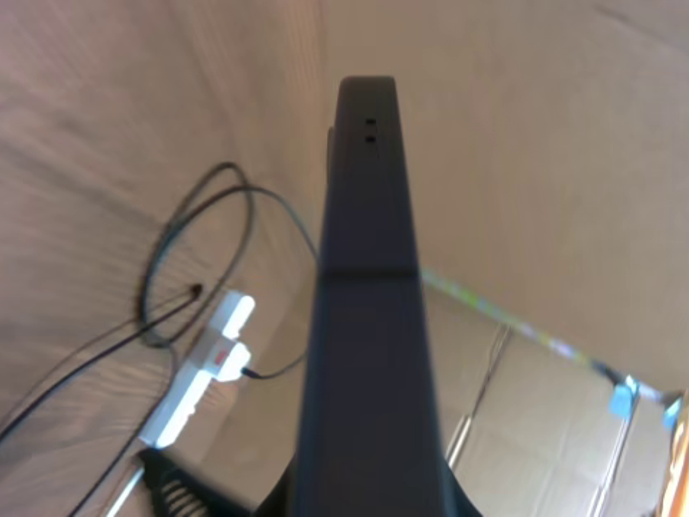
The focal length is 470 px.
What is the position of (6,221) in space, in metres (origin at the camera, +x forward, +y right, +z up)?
(0.250, -0.173, 0.019)

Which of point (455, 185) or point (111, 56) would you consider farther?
point (455, 185)

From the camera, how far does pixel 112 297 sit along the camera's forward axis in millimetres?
373

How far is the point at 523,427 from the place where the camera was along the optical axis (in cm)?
8.3

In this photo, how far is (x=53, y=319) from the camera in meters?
0.320

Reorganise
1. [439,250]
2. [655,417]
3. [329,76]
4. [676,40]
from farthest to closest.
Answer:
[655,417] > [439,250] > [329,76] > [676,40]

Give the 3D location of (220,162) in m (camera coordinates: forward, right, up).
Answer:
(0.426, -0.110, 0.085)

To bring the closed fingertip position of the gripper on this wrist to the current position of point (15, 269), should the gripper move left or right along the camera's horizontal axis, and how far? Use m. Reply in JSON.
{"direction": "left", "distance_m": 0.188}

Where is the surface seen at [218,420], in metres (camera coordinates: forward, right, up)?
(0.086, -0.022, -0.029)

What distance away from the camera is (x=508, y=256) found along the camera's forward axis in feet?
2.451

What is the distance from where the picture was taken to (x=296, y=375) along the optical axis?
98.5 cm

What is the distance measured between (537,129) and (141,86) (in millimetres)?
366

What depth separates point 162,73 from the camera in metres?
0.303

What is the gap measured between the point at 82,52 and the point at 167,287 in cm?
24.6

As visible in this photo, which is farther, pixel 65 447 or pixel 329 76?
pixel 329 76

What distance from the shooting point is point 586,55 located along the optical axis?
36.4 cm

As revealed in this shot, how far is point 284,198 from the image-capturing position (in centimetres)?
63.2

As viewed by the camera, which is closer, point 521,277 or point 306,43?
point 306,43

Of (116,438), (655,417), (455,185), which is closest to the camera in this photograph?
(116,438)

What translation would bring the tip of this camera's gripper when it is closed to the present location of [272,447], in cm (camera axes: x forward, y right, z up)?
(84.9, -14.9, -34.4)

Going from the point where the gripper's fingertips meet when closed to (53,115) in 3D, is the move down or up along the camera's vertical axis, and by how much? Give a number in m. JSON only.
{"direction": "up", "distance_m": 0.106}

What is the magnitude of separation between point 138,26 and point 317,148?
402 millimetres

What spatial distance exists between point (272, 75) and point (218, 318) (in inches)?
11.91

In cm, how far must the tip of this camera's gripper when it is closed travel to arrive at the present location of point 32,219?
24.9

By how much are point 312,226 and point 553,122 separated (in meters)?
0.474

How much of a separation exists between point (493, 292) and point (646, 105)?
575 millimetres

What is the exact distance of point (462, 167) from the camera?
586mm
